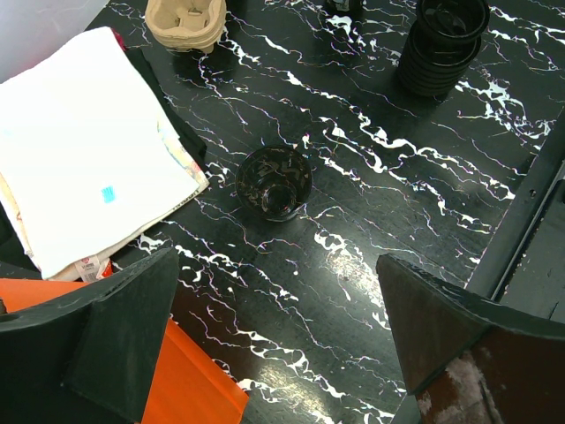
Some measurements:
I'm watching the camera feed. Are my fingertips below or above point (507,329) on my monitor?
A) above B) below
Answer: A
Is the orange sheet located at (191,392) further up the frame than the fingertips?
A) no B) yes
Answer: A
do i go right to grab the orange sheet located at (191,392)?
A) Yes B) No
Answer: B
